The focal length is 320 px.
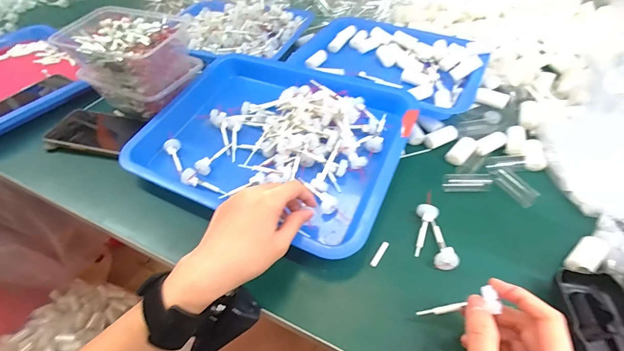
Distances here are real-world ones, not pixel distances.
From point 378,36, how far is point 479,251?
1.354ft

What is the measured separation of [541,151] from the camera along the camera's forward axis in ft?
1.348

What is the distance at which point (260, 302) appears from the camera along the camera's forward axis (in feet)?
0.982

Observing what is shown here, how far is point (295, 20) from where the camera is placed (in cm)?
61.9

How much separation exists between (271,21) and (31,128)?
0.451 metres

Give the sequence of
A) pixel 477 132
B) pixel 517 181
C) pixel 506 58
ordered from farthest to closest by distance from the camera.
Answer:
1. pixel 506 58
2. pixel 477 132
3. pixel 517 181

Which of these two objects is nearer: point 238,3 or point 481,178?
point 481,178

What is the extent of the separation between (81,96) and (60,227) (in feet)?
1.416

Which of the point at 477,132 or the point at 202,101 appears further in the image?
the point at 202,101

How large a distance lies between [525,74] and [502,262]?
328 millimetres

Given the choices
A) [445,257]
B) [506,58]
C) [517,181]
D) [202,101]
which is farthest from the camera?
[506,58]

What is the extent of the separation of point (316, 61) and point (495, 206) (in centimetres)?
34.8

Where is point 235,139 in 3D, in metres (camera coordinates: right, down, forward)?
(-0.107, -0.051, 0.440)

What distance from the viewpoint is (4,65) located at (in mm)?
655

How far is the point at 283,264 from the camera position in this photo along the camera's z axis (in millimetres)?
319

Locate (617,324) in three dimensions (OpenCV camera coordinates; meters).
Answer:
(0.255, 0.125, 0.277)

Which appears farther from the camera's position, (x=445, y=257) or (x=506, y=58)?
(x=506, y=58)

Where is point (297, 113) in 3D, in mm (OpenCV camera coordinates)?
(-19, -78, 396)

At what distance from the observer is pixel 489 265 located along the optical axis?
0.330m

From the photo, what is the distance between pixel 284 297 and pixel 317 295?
0.032 m

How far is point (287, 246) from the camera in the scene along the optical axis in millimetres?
285

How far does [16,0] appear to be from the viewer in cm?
82.8

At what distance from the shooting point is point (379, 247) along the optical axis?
33.7 centimetres
